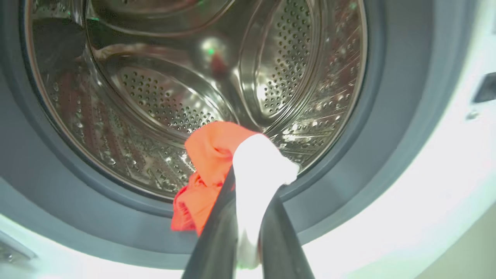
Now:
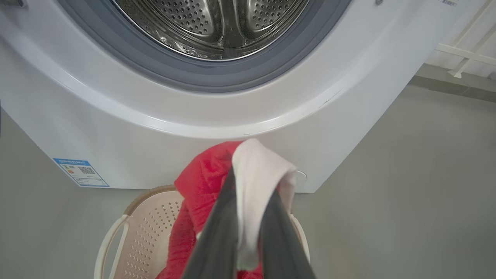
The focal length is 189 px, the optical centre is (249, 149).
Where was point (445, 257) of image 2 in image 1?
out of view
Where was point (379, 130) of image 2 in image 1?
hidden
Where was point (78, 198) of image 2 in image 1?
out of view
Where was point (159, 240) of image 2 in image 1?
out of view
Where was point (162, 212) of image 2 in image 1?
out of view
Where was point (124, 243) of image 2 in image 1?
out of view
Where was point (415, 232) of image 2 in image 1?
out of view
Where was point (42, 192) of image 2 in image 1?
out of view
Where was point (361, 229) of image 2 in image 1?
out of view
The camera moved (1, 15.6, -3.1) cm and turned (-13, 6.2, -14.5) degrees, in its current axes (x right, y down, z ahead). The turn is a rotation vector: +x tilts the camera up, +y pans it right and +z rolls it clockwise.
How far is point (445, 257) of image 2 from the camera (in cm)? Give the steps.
In image 1: out of view, so can't triangulate
Depth by eye ≈ 50.0 cm
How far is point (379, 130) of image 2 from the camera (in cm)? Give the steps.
In image 1: hidden, so can't triangulate
Depth by eye ≈ 83.7 cm
